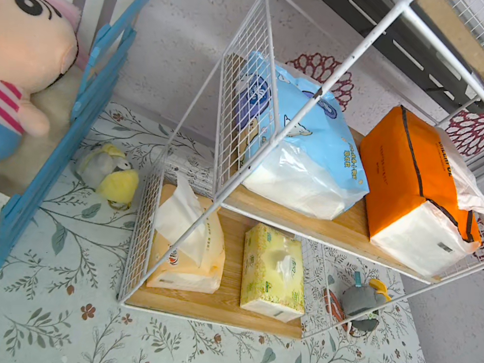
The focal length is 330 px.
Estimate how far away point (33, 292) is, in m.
0.354
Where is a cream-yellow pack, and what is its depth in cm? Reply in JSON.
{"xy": [273, 258], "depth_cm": 50.6}
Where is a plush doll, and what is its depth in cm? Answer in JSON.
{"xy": [8, 40], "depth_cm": 29.2}
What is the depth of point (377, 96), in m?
0.638
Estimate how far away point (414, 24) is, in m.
0.150
